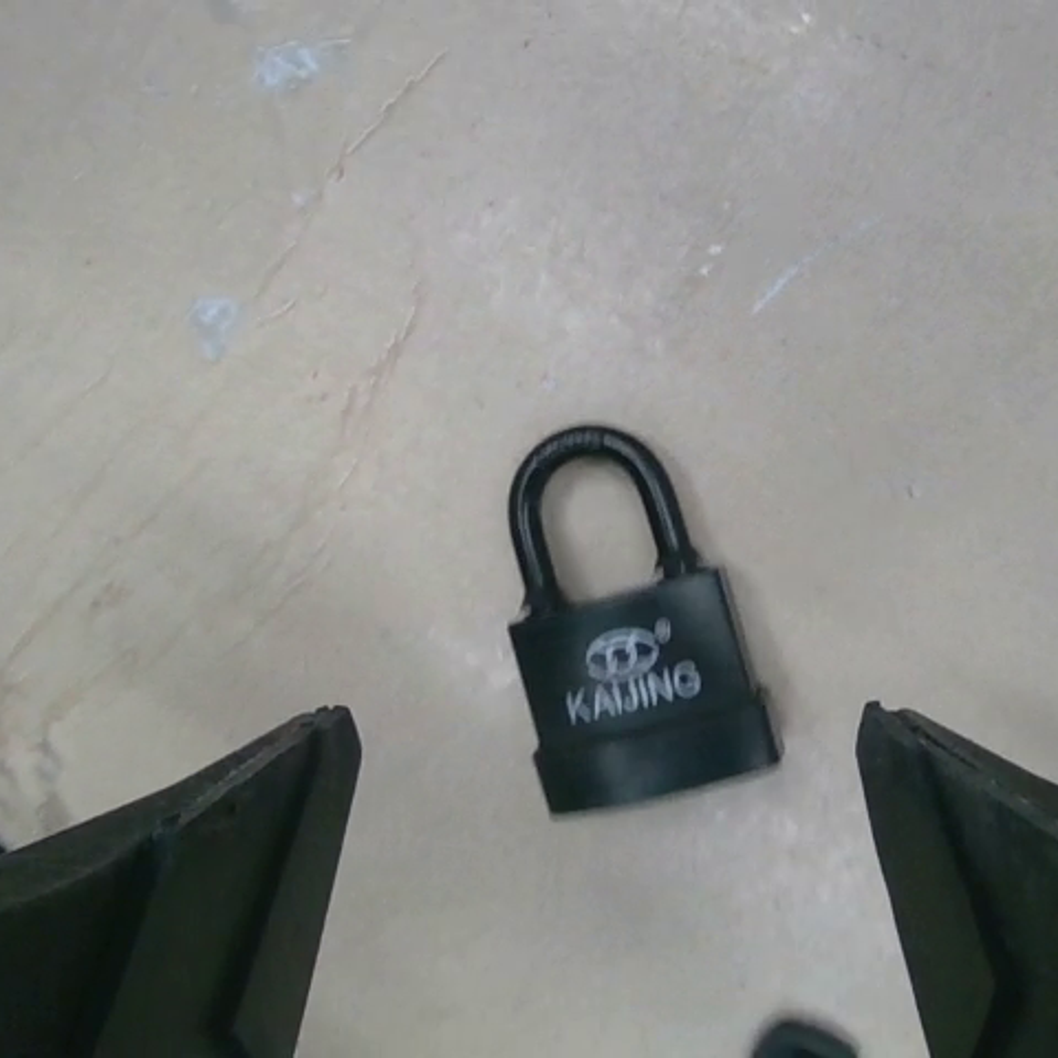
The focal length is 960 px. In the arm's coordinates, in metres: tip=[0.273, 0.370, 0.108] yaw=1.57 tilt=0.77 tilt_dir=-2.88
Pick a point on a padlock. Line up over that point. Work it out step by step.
Padlock: at (635, 673)
Going straight down, the gripper lands at: (687, 638)
Error right in the picture ≈ -0.012 m
Error up in the picture ≈ -0.008 m
Picture right, in the arm's axes = (cos(yaw), sin(yaw)) = (cos(1.57), sin(1.57)) = (0.001, 1.000)
Picture up, in the arm's axes = (-sin(yaw), cos(yaw)) = (-1.000, 0.001)
Move = error right × picture right + error up × picture up = -0.012 × (0.001, 1.000) + (-0.008) × (-1.000, 0.001) = (0.008, -0.012) m
Target = tip + move = (0.273, 0.370) + (0.008, -0.012) = (0.281, 0.358) m
Length of the move = √(0.008² + (-0.012)²) = 0.014 m
Lined up already (within 0.02 m)? 0.014 < 0.02, so yes
